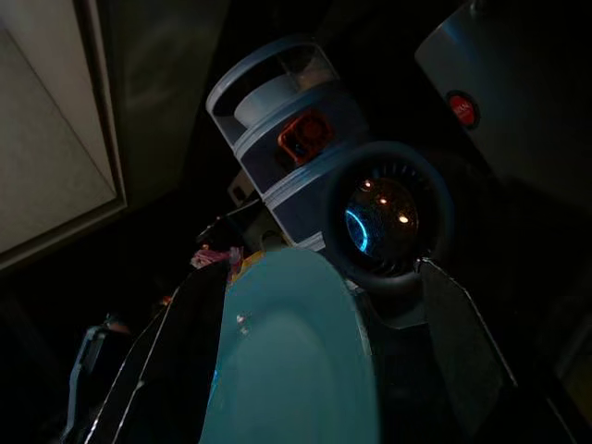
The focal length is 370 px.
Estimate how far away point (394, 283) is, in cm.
36.0
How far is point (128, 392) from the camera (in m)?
0.07
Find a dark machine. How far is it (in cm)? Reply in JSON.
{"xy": [519, 103], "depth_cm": 37.3}
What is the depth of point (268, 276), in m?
0.24
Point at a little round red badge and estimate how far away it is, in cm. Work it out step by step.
Location: (462, 108)
Opposite edges: (453, 91), (475, 125)
Size in pixels = √((475 - 453)² + (125 - 91)²) = 40 px
Physical size ≈ 4.4 cm
Depth = focal length × physical size / size in pixels = 370 × 4.4 / 40 = 40.7 cm
